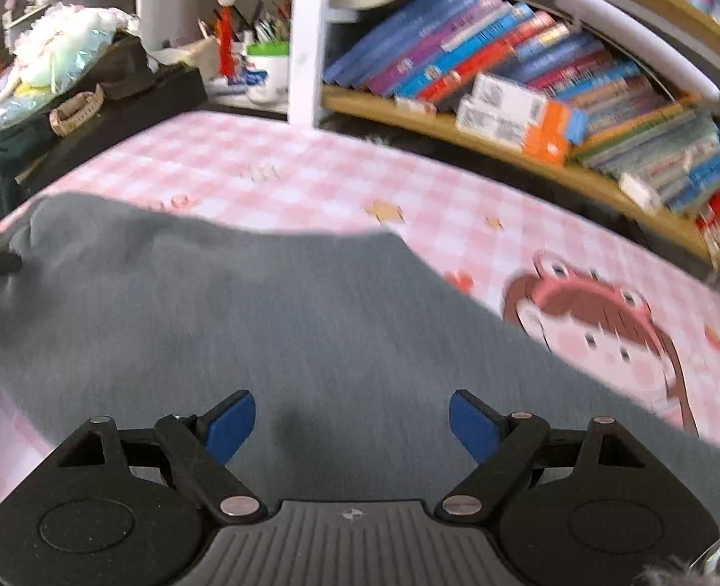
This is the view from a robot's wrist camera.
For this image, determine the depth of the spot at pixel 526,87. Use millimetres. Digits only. 388
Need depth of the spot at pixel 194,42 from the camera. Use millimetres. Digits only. 597
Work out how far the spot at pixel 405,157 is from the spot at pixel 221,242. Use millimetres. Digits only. 276
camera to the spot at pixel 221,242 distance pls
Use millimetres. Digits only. 250
